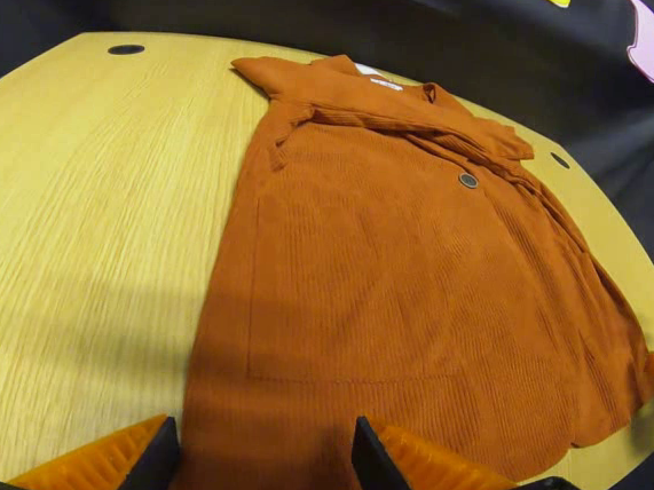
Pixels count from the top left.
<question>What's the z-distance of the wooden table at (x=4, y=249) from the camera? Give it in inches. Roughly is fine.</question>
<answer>6</answer>
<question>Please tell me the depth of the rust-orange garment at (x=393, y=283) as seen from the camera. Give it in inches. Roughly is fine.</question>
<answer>9</answer>
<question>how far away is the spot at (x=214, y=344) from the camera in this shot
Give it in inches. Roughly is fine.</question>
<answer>7</answer>
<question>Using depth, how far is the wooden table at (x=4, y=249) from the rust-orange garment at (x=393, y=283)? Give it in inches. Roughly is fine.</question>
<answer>10</answer>
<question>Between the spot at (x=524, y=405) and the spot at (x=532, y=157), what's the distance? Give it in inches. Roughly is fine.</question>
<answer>17</answer>
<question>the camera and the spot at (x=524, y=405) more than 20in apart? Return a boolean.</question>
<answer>False</answer>
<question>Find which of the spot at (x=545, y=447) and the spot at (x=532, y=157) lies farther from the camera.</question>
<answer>spot at (x=532, y=157)</answer>
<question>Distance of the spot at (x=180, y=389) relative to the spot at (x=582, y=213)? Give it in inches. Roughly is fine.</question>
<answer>25</answer>
